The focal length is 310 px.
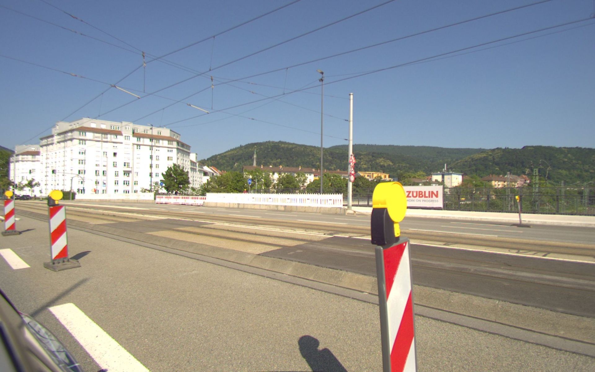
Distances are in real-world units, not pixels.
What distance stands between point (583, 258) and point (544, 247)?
4.63 feet

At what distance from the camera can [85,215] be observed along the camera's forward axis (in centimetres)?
1759

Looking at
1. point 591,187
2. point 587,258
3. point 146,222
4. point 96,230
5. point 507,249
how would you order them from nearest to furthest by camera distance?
point 587,258, point 507,249, point 96,230, point 146,222, point 591,187

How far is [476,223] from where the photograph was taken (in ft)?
57.0

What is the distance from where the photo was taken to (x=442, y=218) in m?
20.5

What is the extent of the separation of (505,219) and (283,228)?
49.2 feet

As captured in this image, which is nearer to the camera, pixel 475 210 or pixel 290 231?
pixel 290 231

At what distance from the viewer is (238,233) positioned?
9.34 meters

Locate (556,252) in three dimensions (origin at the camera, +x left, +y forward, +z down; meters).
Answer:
(-5.50, 6.46, 1.37)

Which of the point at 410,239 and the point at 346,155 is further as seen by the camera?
the point at 346,155

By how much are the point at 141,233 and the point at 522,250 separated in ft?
32.6

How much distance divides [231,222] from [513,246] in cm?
962

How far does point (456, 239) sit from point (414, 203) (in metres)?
19.4

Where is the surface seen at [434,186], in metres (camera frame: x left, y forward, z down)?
(-11.79, 25.66, 0.11)

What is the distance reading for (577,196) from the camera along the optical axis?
19.9 meters

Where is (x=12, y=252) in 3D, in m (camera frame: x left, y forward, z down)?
(6.90, 7.62, 1.61)

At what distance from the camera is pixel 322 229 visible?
10.7 m

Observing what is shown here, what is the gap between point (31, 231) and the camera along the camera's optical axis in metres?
11.3

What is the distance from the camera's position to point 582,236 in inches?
430

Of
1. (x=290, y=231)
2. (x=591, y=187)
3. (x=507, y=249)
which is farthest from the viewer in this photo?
(x=591, y=187)

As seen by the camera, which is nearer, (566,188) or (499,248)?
(499,248)

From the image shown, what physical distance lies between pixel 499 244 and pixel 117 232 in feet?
36.5

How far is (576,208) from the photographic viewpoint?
19954mm
